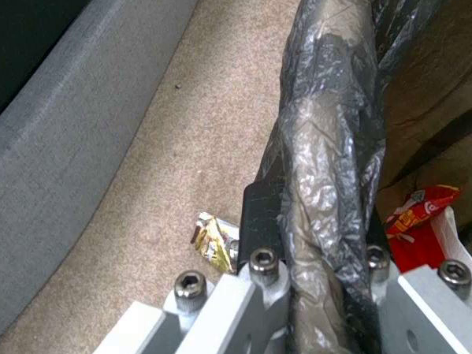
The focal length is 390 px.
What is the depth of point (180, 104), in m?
0.69
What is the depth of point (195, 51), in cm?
74.9
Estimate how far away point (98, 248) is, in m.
0.56
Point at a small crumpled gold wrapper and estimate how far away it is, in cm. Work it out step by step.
Position in the image: (215, 240)
Edge pixels: (208, 261), (226, 223)
Span in the image = √((226 − 208)² + (261 − 223)²) = 42 px
True span ≈ 5.4 cm
Distance = focal length × true span / span in the image = 390 × 5.4 / 42 = 50.1 cm
